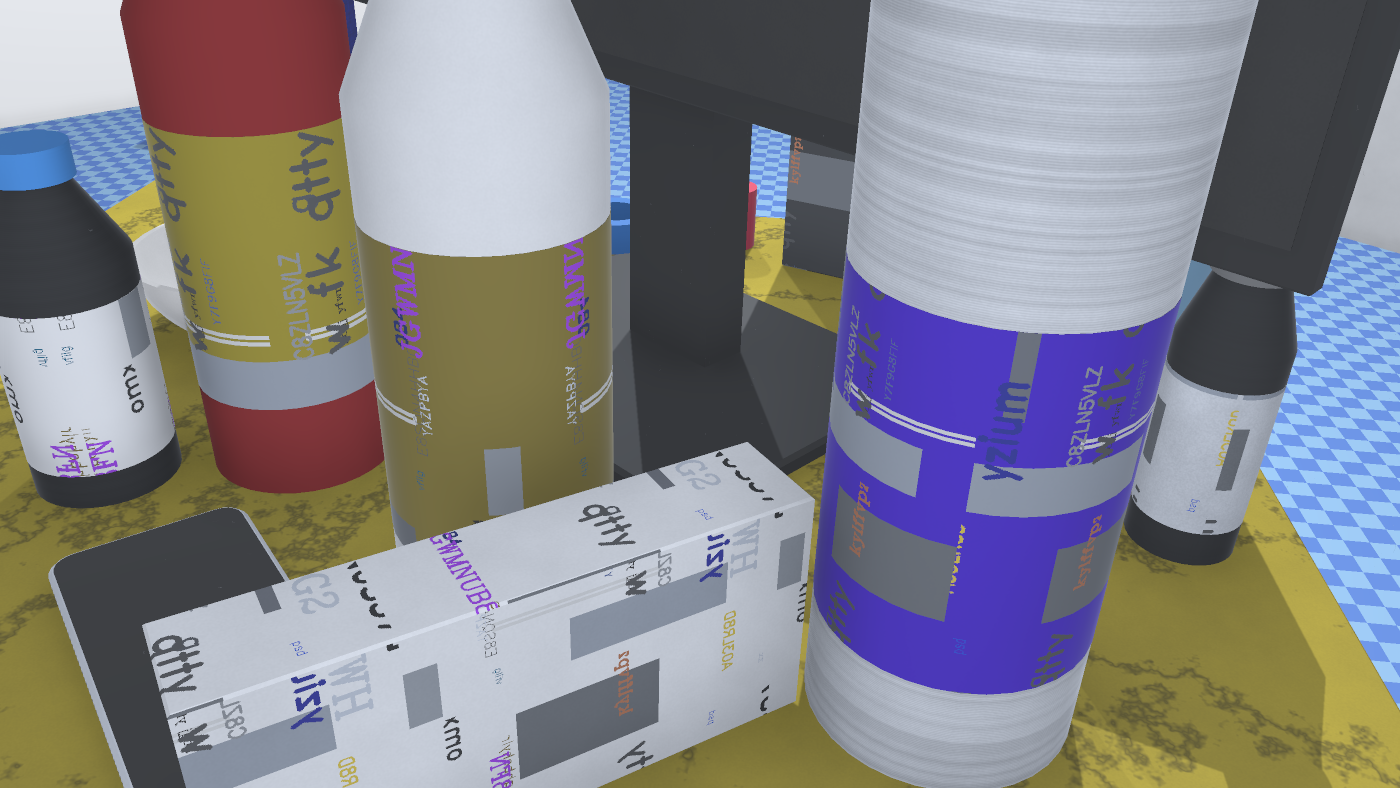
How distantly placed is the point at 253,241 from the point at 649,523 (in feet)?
0.653

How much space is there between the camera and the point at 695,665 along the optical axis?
342mm

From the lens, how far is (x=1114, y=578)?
17.30 inches

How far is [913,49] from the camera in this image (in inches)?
10.16

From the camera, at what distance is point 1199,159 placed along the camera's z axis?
0.855 ft

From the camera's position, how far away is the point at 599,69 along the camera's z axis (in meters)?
0.326

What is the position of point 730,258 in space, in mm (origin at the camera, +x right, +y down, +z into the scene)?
(14, -64, 540)

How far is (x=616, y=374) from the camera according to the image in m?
0.549

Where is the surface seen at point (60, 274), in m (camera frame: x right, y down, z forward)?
(-0.232, -0.043, 0.414)

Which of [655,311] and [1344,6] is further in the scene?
[655,311]

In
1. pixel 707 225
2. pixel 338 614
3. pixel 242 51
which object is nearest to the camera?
pixel 338 614

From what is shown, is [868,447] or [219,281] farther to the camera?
[219,281]

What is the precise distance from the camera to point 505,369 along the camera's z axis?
1.087 ft

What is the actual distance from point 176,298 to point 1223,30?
46.1 cm

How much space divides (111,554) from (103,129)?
3.060m

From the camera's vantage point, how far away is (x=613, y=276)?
64.9 centimetres

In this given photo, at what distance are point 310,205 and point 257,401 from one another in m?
0.084
